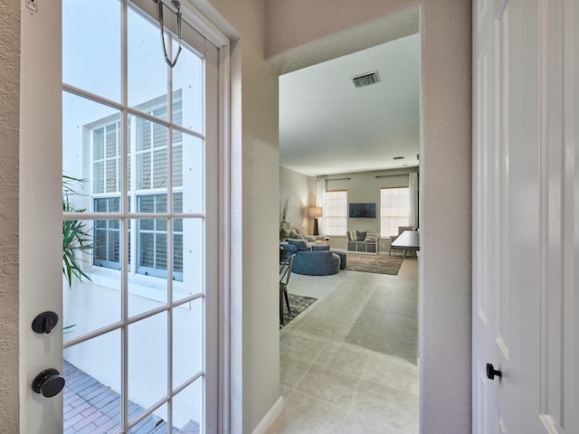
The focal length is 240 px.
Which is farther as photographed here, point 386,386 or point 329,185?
point 329,185

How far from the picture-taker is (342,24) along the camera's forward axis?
1.18 meters

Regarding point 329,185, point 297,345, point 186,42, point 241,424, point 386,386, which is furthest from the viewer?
point 329,185

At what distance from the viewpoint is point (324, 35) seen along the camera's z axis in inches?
48.6

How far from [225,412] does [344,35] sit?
2.08 meters

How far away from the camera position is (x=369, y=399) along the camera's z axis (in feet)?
5.66

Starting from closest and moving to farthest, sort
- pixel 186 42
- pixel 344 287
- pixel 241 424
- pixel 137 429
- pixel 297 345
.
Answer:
pixel 137 429, pixel 186 42, pixel 241 424, pixel 297 345, pixel 344 287

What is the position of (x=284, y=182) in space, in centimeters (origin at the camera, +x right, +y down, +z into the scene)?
(-16, -113, 769)

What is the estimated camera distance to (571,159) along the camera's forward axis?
1.09ft

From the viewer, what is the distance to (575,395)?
0.32 m

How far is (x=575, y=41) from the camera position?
327mm

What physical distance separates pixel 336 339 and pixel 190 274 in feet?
6.64

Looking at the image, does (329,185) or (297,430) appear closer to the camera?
(297,430)

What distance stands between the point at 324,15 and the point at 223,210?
3.77ft

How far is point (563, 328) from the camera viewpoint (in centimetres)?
35

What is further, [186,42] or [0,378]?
[186,42]

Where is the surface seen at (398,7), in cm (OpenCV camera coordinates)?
(49, -93, 106)

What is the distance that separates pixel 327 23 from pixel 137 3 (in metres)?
0.86

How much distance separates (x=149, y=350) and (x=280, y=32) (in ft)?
5.72

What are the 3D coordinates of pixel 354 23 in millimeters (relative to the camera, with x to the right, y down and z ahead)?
(315, -942, 1154)

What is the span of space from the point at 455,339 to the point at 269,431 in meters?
1.25

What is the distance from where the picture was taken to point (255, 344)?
1.38 meters

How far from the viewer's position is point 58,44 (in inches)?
26.5
